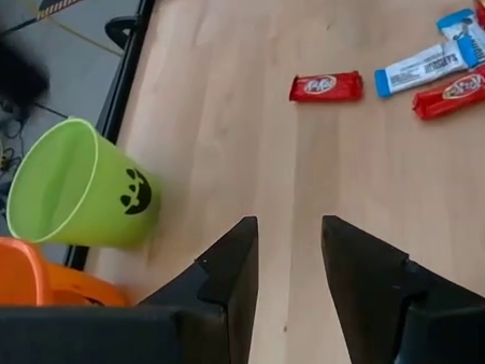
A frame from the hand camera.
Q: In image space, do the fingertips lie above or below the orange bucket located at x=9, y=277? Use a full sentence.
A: The fingertips appear above the orange bucket located at x=9, y=277 in the photo.
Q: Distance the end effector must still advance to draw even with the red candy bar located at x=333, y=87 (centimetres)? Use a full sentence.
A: The remaining forward travel before the fingers are even with the red candy bar located at x=333, y=87 is 29.2 centimetres.
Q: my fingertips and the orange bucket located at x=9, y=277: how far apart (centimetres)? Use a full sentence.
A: The separation between the fingertips and the orange bucket located at x=9, y=277 measures 38.2 centimetres.
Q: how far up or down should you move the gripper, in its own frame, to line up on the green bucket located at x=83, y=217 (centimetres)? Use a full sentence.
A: In the tool frame, the vertical correction needed to align with the green bucket located at x=83, y=217 is 10.3 centimetres down.
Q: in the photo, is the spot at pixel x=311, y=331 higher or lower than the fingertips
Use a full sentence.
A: The spot at pixel x=311, y=331 is lower in the photo.
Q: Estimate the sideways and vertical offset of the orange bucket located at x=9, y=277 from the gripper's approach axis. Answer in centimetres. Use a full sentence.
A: To line the gripper up with the orange bucket located at x=9, y=277 in its own frame, it should move 27.2 centimetres to the left and 16.9 centimetres down.
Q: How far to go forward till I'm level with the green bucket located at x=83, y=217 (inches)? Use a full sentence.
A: To be level with the green bucket located at x=83, y=217, the gripper must still advance 8.6 inches.
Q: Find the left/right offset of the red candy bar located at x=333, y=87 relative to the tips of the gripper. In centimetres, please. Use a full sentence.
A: Seen from the wrist camera, the red candy bar located at x=333, y=87 is offset from the fingertips by 7.3 centimetres to the right.
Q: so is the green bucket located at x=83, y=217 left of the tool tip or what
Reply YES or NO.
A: YES
